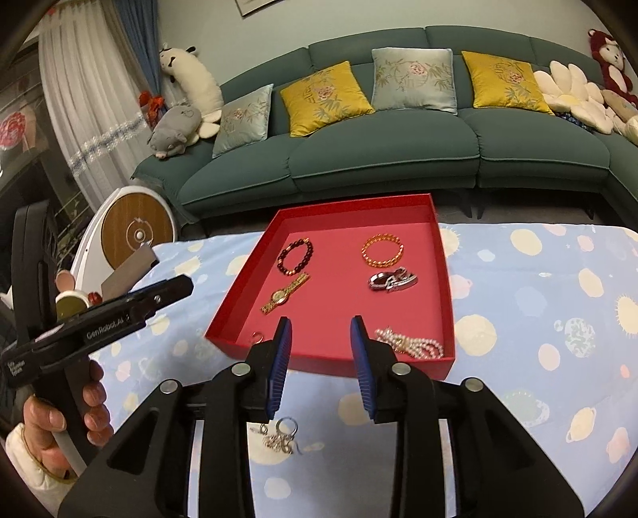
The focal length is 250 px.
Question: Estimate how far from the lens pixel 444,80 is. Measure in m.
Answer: 0.789 m

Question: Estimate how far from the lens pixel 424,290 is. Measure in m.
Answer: 0.257 m

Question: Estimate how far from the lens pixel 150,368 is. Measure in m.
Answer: 0.276 m

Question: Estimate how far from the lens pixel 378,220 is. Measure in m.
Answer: 0.360 m

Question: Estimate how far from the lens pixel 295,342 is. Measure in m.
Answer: 0.258 m

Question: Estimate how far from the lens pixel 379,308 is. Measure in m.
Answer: 0.261 m

